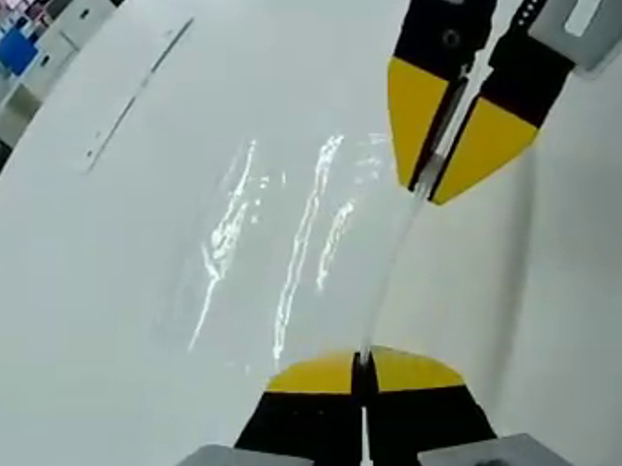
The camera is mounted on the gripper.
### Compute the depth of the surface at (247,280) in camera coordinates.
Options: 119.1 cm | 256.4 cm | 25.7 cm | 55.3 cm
25.7 cm

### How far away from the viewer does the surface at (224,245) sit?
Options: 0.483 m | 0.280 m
0.280 m

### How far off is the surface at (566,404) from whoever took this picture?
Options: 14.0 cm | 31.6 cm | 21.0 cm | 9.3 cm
14.0 cm

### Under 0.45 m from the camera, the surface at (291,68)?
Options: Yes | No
Yes

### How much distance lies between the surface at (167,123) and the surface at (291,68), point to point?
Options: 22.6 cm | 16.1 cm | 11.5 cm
16.1 cm

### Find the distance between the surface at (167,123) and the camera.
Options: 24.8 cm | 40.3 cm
40.3 cm

